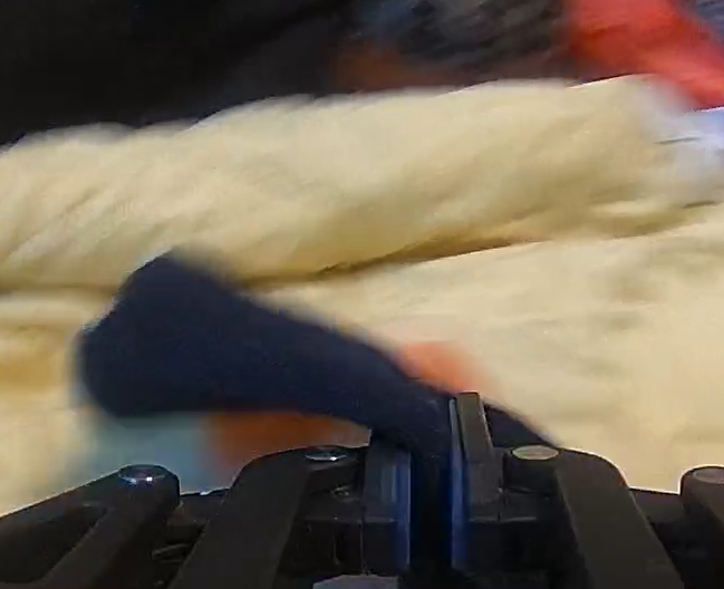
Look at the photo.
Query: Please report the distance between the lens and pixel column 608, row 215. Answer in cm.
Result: 34.0 cm or so.
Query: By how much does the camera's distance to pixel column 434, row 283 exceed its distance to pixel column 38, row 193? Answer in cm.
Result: My estimate is 4.7 cm.
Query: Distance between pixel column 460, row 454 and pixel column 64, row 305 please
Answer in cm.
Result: Close to 13.8 cm.
